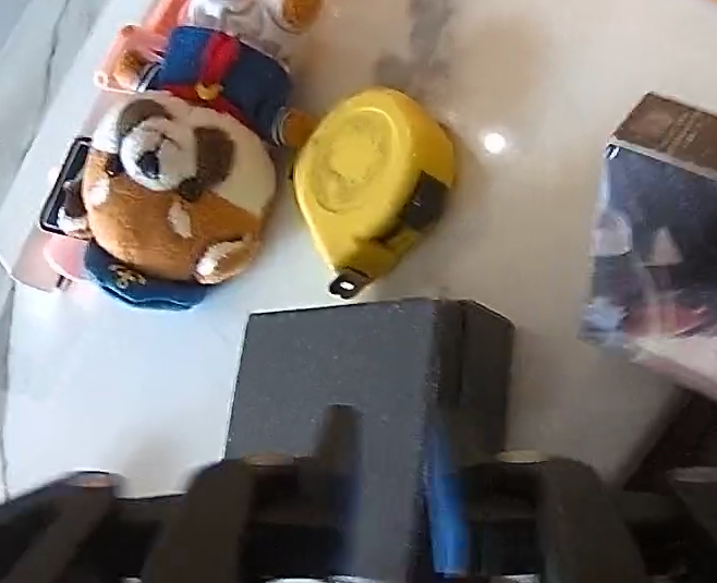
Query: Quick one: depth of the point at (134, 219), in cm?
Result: 26.6 centimetres
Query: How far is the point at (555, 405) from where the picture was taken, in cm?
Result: 20.4 centimetres
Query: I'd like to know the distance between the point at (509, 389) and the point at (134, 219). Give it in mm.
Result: 136 millimetres
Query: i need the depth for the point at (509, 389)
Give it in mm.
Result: 213 millimetres
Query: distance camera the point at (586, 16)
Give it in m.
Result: 0.232 metres
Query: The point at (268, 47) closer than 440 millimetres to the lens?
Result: yes
